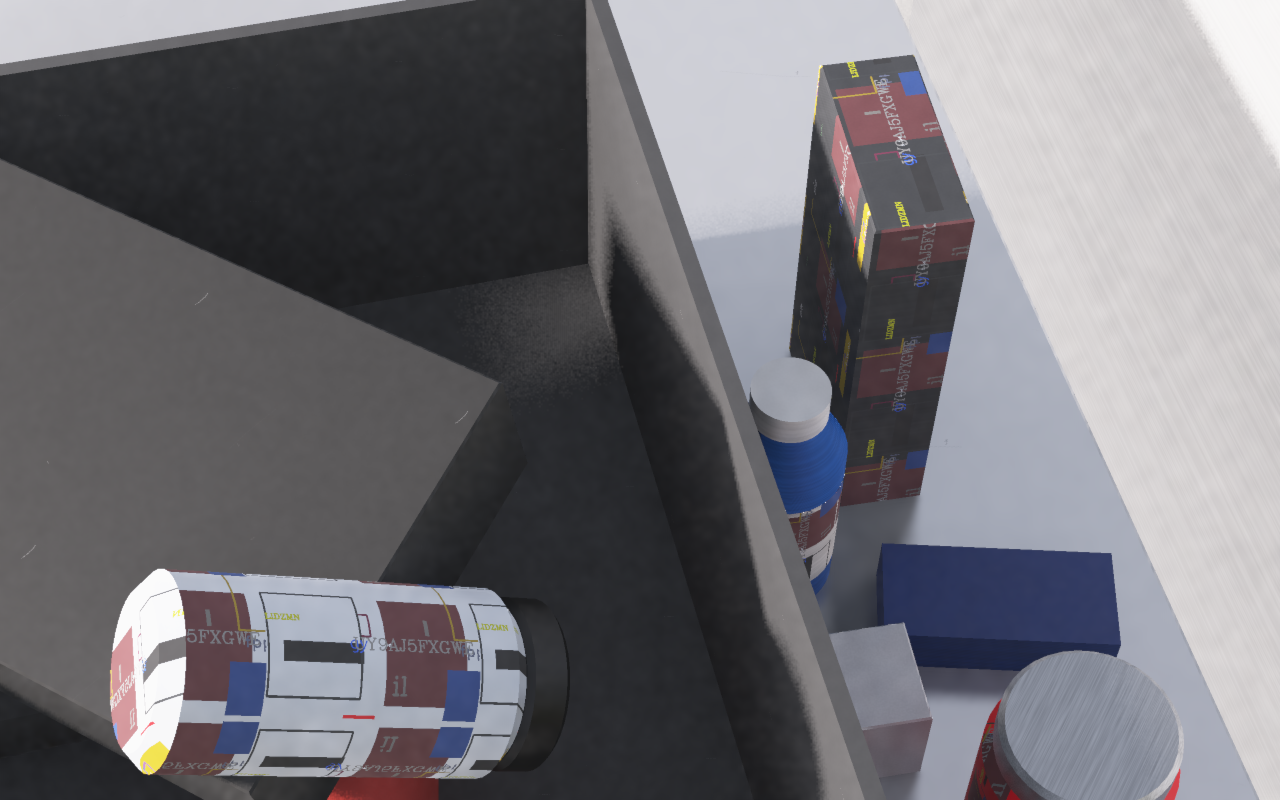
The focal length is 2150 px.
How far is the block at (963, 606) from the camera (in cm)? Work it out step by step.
Physical span ≈ 9.4 cm
Endpoints: (877, 603), (1117, 614)
Apparent span = √((1117 - 877)² + (614 - 603)²) = 240 px
Depth = focal length · physical span / apparent span = 2150 · 9.4 / 240 = 84.2 cm
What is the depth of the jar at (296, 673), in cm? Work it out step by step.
Physical span ≈ 14.0 cm
Endpoints: (111, 671), (569, 677)
Apparent span = √((569 - 111)² + (677 - 671)²) = 458 px
Depth = focal length · physical span / apparent span = 2150 · 14.0 / 458 = 65.7 cm
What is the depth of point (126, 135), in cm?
84.5
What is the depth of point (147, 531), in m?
0.688
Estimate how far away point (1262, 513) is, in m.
1.237
